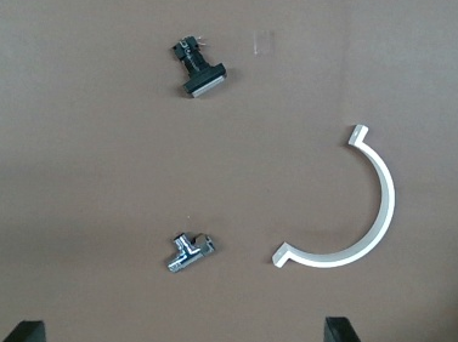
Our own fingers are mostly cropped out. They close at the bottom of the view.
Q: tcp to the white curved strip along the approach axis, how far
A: The gripper's remaining advance to be level with the white curved strip is 0.387 m.
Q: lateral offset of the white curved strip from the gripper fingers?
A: The side offset from the fingertips to the white curved strip works out to 0.094 m right.
